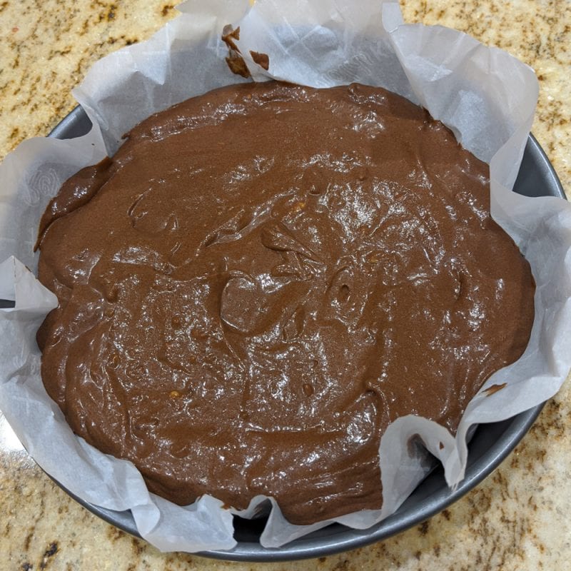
range to the dark gray pan at column 432, row 489 (centimeters): 40.1
pixel column 387, row 17 depth value (centimeters): 44.9
pixel column 66, row 198 distance from lens (centimeters): 47.1
pixel column 115, row 250 z distance from camera (centimeters): 45.8
viewer distance to pixel column 152, row 180 (centimeters): 47.2
